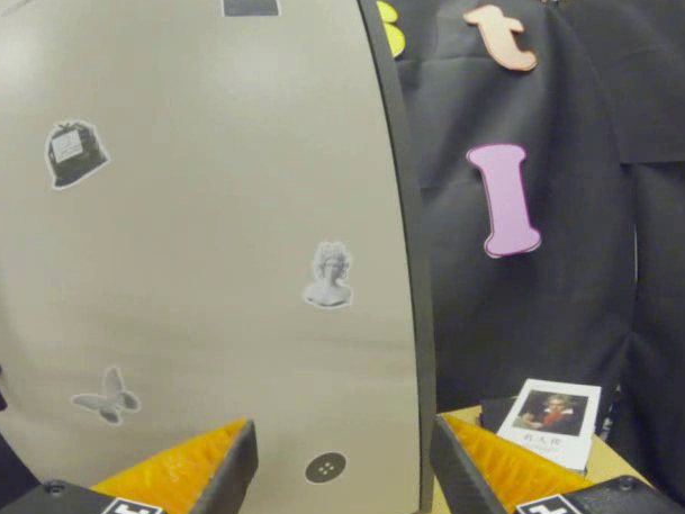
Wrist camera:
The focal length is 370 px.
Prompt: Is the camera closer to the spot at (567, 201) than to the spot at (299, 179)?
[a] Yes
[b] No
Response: b

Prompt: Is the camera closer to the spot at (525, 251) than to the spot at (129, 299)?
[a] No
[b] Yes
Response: a

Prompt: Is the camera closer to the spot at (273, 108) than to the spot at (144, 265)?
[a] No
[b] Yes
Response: a

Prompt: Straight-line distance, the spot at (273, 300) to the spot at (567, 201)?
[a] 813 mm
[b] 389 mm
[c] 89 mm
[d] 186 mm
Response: a

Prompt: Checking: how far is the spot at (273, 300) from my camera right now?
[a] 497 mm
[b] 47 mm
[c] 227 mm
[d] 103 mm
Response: c

